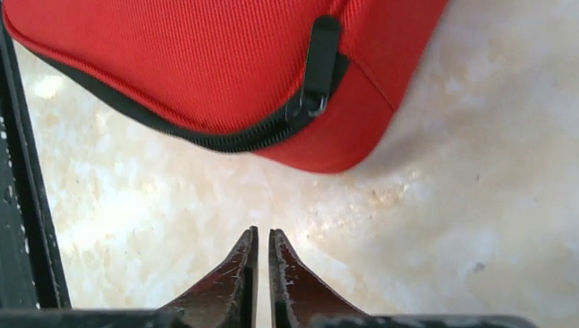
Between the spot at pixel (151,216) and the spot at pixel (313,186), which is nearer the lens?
spot at pixel (313,186)
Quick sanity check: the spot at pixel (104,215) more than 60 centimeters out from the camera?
No.
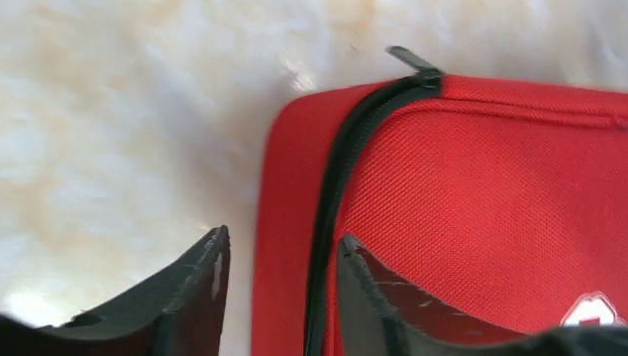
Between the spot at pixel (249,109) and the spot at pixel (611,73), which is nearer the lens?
spot at pixel (249,109)
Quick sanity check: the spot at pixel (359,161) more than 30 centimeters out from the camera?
No.
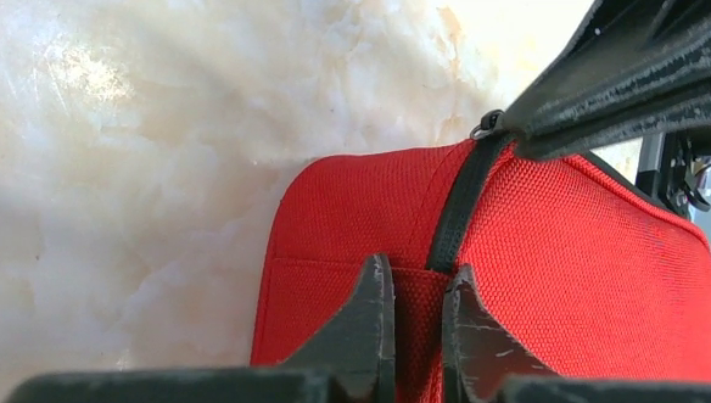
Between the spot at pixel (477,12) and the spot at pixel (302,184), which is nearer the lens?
spot at pixel (302,184)
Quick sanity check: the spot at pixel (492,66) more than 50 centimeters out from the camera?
No.
